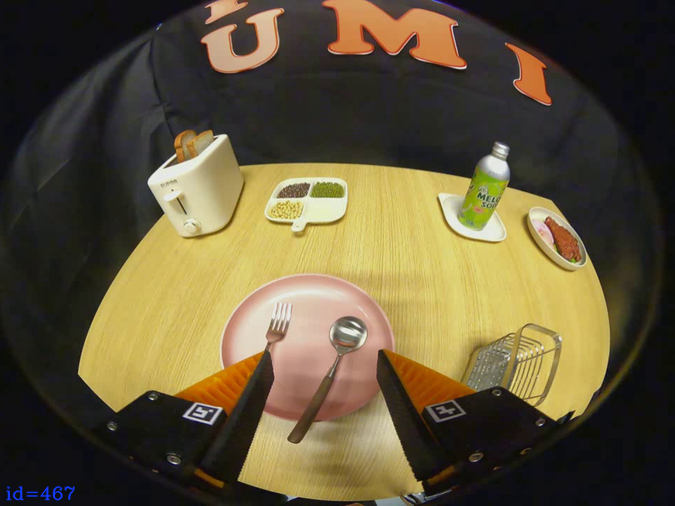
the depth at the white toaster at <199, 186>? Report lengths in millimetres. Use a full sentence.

The white toaster at <199, 186> is at a depth of 324mm.

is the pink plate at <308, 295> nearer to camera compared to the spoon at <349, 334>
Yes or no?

no

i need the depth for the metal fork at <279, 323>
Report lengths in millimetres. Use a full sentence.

In camera coordinates, the metal fork at <279, 323> has a depth of 276mm.

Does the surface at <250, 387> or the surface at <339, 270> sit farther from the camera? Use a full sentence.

Ranking the surface at <250, 387> and the surface at <339, 270> by depth, the farther comes out as the surface at <339, 270>.

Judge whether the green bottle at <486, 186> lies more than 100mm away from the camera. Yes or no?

yes

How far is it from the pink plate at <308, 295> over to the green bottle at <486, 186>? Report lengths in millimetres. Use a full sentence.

A string stretched from the pink plate at <308, 295> to the green bottle at <486, 186> would measure 353mm.

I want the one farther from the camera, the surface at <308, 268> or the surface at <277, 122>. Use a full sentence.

For the surface at <308, 268> versus the surface at <277, 122>, the deeper object is the surface at <277, 122>.

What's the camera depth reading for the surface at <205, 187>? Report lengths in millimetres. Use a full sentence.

In camera coordinates, the surface at <205, 187> has a depth of 337mm.

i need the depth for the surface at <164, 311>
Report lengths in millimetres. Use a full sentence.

The z-distance from the camera to the surface at <164, 311> is 293mm.

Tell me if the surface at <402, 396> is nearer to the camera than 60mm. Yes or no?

no

